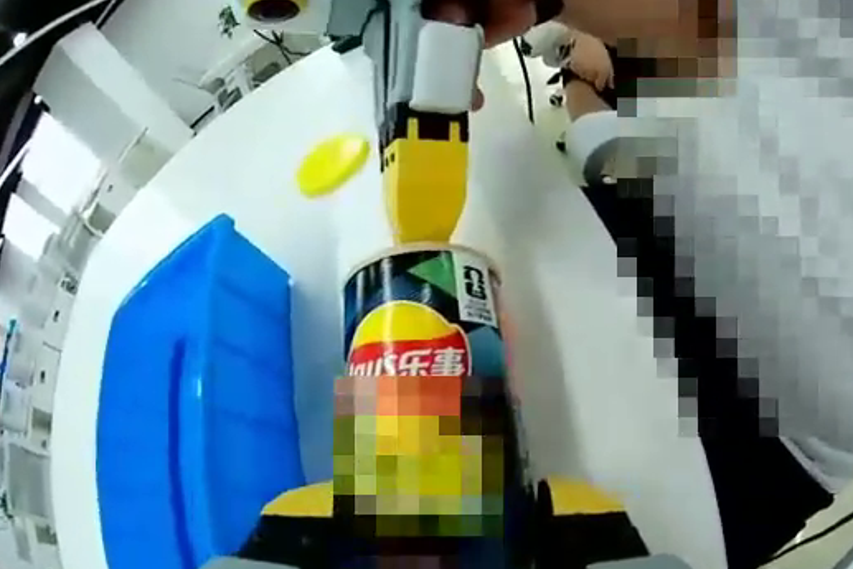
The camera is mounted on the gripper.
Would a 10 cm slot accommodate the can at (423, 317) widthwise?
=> yes
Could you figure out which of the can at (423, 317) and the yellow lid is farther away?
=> the yellow lid
